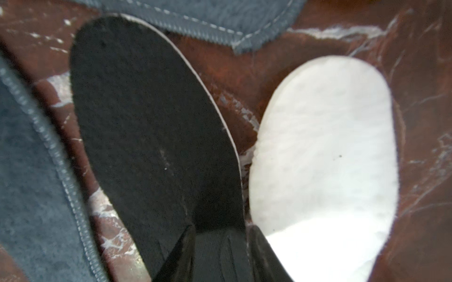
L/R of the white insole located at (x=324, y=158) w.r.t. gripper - Right
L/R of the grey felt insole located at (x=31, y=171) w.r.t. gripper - Left
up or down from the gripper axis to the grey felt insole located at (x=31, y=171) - Up
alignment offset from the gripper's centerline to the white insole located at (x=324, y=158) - 5.5 cm to the right, then 4.3 cm up
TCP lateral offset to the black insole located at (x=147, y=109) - 3.7 cm to the left
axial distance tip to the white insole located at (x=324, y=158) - 1.0 cm
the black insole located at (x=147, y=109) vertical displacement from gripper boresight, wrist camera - 6.6 cm up
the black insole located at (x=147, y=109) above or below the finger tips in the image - Above
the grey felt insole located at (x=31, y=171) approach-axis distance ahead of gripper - 0.8 cm
